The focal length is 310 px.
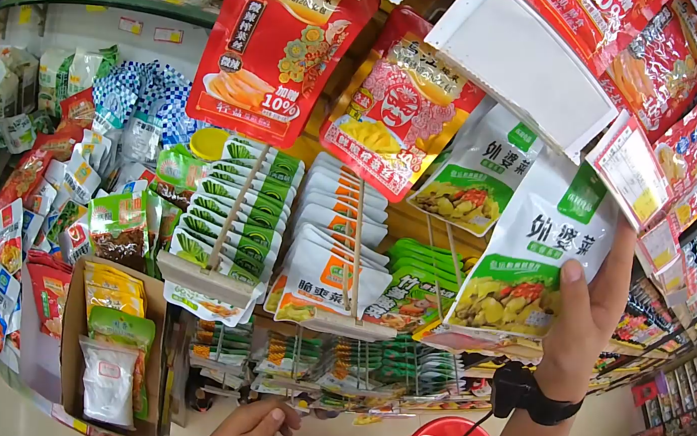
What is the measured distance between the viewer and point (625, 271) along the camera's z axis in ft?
0.52

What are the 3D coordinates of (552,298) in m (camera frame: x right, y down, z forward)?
(0.168, 0.065, 0.211)

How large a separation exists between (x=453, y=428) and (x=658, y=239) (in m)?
1.16

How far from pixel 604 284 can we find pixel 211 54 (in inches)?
14.44

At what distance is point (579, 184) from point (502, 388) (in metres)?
0.21

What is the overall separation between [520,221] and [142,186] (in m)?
0.66

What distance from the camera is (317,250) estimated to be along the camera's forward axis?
1.105ft

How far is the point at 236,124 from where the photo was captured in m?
0.27

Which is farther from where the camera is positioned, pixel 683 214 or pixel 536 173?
pixel 683 214

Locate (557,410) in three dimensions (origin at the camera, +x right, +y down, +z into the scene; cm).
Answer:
(19.7, 18.6, 20.4)

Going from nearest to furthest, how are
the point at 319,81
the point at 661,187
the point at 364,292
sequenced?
the point at 661,187 → the point at 319,81 → the point at 364,292

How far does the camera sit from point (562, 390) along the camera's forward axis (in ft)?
0.66

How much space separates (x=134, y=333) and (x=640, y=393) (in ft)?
28.01

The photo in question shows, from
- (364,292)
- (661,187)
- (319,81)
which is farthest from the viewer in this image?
(364,292)

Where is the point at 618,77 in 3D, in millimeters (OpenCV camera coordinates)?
(189, -113, 144)

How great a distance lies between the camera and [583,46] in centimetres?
10.5

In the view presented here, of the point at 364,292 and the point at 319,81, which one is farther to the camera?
the point at 364,292

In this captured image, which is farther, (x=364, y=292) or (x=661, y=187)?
(x=364, y=292)

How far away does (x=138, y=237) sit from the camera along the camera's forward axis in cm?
46.4

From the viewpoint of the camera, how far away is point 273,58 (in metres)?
0.22

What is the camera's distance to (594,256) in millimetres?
183

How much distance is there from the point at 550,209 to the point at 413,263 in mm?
226

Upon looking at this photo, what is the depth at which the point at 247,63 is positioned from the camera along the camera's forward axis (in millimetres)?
224
